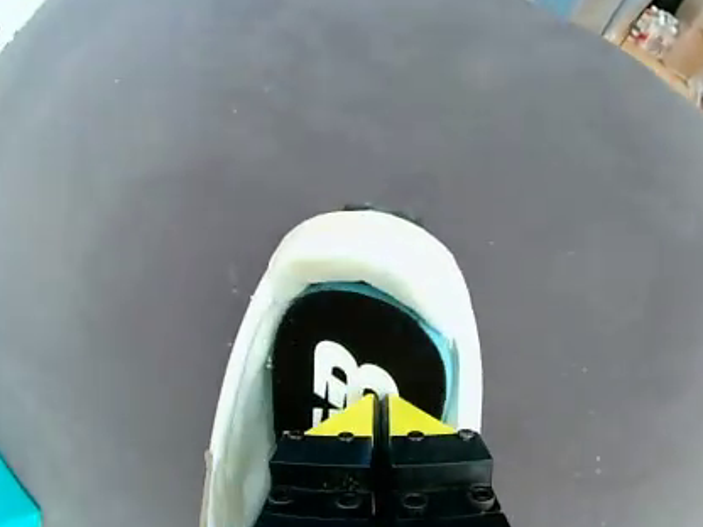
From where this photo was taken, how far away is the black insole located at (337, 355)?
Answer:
115 millimetres.
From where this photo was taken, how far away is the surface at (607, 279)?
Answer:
186 millimetres.
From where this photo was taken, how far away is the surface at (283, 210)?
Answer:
209 millimetres.
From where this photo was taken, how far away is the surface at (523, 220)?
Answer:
198 millimetres.
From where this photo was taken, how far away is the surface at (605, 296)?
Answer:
184 millimetres.
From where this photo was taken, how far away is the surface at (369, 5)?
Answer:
247 millimetres.
